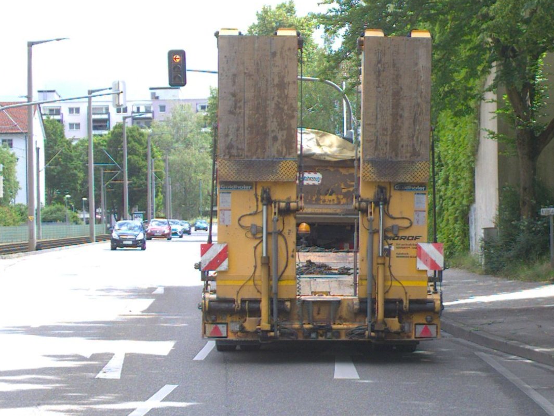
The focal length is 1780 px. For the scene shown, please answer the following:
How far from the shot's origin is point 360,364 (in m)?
19.1

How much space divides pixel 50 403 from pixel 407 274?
15.1 ft

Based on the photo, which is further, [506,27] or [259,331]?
[506,27]

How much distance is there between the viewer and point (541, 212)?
132 feet

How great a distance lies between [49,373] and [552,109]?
25077 millimetres

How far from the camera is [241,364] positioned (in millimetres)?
19107

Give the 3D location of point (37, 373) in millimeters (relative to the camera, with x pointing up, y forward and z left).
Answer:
(-1647, 17893, 2404)

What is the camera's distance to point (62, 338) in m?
23.1

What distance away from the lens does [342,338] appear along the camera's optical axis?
60.4 ft

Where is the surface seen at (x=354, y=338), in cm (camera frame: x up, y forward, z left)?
(-134, 1839, -81)

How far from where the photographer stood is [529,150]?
41.2 metres

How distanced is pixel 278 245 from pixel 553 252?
2194 centimetres

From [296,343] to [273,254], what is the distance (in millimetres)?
961

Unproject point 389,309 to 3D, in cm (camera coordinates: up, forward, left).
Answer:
(-102, 1816, -115)

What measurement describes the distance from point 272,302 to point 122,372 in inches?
66.3

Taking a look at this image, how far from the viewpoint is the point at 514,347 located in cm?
2083

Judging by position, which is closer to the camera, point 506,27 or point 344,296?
point 344,296

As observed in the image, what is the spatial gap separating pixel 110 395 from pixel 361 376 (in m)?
3.07

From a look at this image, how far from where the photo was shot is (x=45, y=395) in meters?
15.7

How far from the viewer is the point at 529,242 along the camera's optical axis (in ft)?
133
